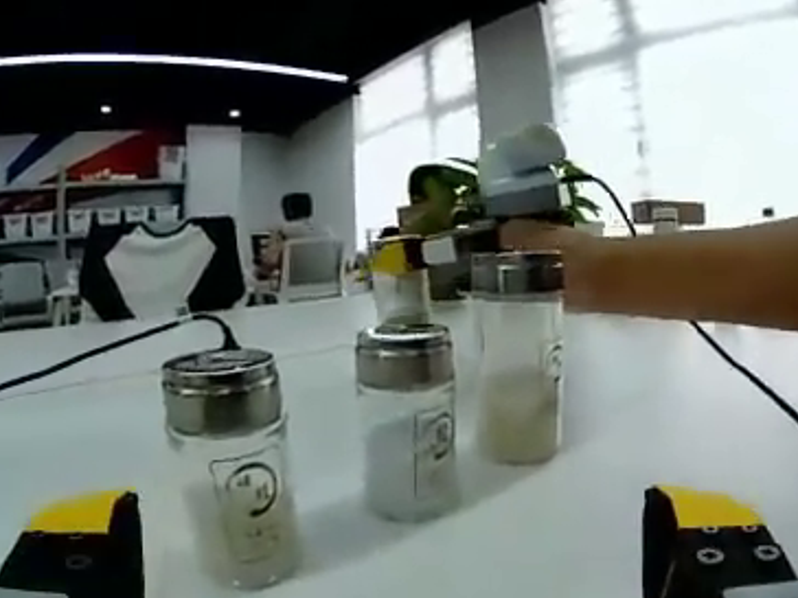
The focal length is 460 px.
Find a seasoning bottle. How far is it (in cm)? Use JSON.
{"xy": [516, 288], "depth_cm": 24.0}
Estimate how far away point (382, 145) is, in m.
4.10
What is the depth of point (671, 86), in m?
1.97
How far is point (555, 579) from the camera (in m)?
0.14
